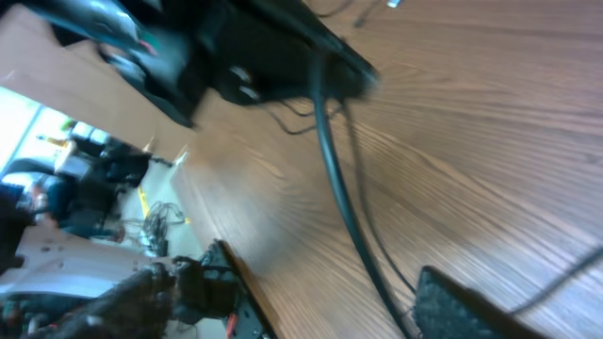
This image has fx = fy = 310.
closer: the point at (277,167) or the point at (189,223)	point at (277,167)
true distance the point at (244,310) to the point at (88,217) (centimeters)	339.3
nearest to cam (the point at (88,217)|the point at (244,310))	point at (244,310)
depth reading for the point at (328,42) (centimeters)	14.2
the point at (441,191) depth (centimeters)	40.6
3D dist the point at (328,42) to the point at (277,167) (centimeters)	51.6
